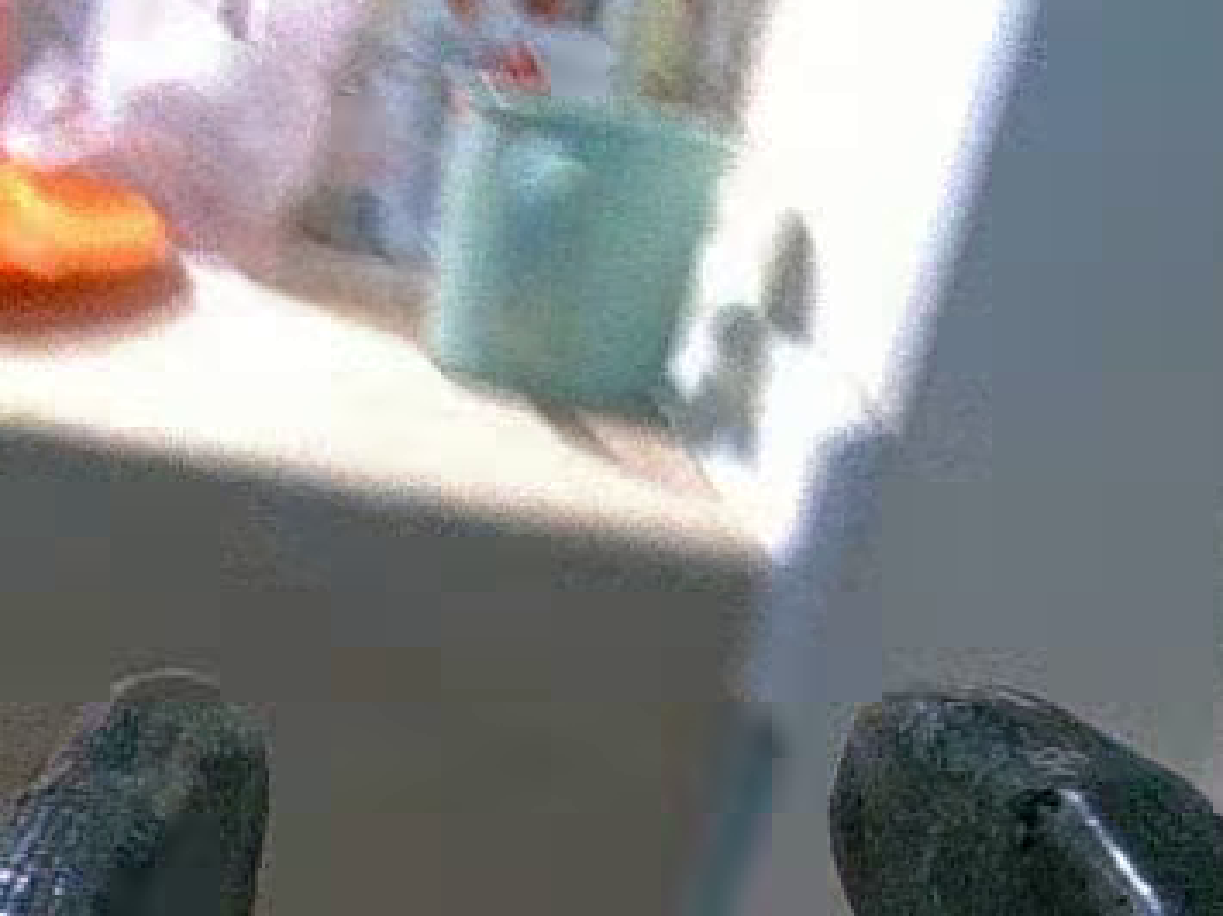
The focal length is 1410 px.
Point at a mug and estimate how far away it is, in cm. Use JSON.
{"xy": [573, 201], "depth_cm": 37.0}
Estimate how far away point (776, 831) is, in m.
0.324
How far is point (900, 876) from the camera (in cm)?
9.4
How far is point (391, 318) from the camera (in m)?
0.466
